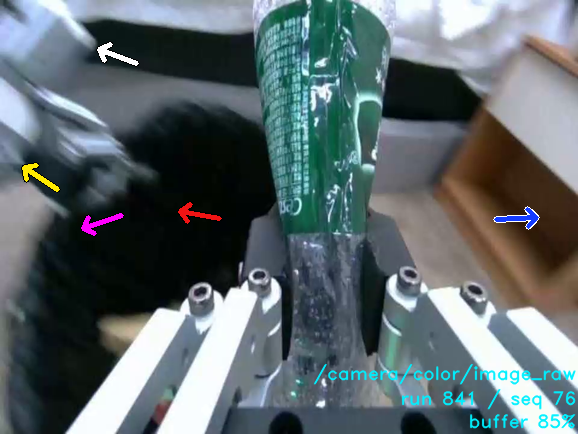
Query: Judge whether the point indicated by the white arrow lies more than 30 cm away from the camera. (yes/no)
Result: Yes
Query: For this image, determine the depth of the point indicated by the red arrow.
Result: 29.7 cm
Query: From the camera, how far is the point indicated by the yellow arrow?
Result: 18.6 cm
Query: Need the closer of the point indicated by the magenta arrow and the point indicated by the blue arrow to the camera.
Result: The point indicated by the magenta arrow
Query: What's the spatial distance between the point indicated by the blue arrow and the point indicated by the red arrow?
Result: 120.0 cm
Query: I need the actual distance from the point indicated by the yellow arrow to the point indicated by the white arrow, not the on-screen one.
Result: 47.6 cm
